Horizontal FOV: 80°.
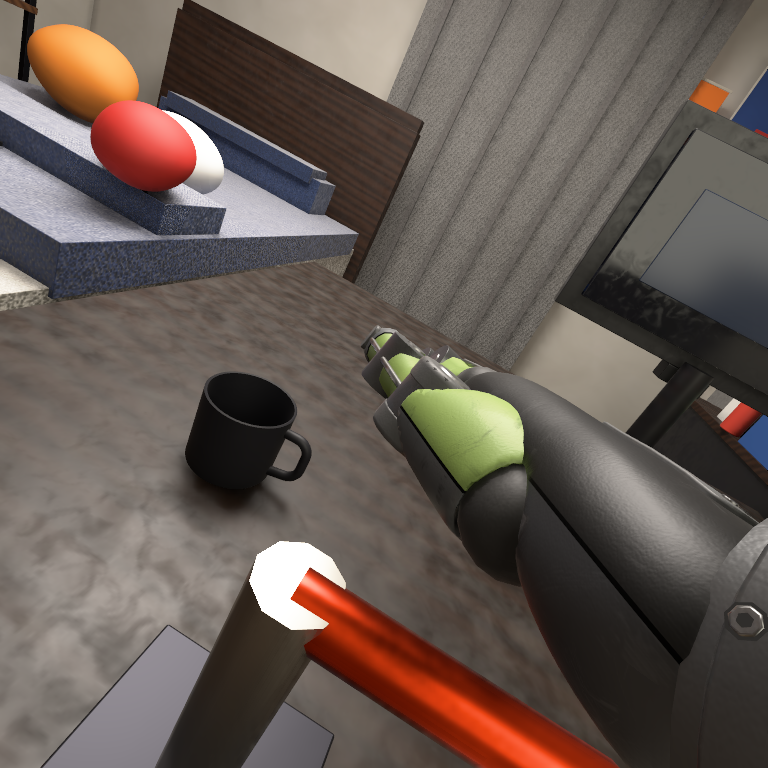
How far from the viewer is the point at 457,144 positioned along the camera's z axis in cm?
252.6

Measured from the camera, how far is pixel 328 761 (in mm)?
317

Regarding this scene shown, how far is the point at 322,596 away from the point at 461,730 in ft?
0.222

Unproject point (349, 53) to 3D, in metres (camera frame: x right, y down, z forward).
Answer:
(-0.203, -1.946, 2.664)

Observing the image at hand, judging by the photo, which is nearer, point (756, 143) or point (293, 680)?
point (293, 680)

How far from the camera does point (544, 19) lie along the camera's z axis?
2.249 metres

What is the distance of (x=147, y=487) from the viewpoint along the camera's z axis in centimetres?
44.1

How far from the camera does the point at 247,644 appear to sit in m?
0.169

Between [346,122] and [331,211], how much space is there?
0.441 metres

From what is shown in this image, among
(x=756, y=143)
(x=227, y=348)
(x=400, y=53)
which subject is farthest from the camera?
(x=400, y=53)

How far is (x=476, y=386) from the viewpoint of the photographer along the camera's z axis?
0.124 m

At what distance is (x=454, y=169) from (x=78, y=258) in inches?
85.73

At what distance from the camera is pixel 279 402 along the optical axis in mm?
530

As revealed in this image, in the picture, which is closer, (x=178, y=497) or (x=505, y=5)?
(x=178, y=497)

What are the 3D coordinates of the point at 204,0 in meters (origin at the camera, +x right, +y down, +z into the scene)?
(-1.107, -2.364, 2.790)

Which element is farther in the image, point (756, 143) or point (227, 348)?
point (756, 143)

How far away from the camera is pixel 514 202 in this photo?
2539 mm

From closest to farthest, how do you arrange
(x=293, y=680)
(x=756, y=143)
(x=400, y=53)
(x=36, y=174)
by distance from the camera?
(x=293, y=680)
(x=756, y=143)
(x=36, y=174)
(x=400, y=53)

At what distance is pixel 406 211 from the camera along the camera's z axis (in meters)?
2.693

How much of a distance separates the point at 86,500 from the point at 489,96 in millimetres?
2722

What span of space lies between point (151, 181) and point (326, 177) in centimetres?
160.3

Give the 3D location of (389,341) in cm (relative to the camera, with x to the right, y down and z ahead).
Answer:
(0.2, -1.4, 14.8)

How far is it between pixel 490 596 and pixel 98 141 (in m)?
1.143
